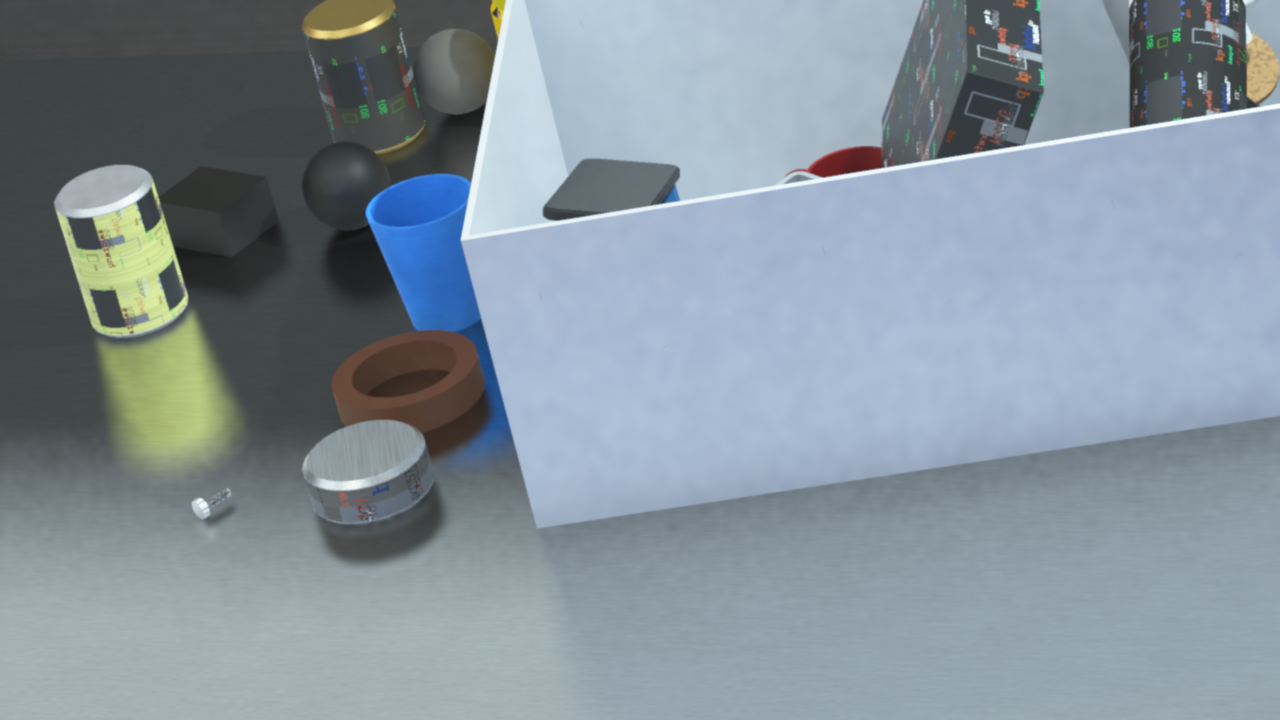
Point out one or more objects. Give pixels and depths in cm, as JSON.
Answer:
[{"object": "ball", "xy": [454, 71], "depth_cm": 348.0}]

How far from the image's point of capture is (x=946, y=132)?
112.50 inches

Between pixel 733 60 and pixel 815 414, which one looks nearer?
pixel 815 414

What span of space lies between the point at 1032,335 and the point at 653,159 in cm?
48.3

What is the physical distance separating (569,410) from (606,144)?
395 millimetres

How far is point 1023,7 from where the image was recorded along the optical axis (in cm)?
293.5

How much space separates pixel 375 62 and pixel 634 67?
30.6cm

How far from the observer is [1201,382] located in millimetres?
2871

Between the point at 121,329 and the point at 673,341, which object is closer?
the point at 673,341

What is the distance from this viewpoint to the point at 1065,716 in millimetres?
2642

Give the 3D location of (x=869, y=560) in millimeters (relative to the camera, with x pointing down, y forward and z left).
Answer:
(127, 2835, -145)

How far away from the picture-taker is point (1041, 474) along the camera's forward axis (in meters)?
2.880

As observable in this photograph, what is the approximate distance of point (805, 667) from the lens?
2.745m

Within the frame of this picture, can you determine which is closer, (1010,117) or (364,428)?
(1010,117)

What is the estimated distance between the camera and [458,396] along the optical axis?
310.2 cm

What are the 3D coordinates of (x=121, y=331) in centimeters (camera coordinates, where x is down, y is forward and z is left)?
(-2.1, 330.8, 38.3)

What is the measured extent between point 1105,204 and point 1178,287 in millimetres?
76

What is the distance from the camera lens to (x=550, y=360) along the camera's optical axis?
113.77 inches
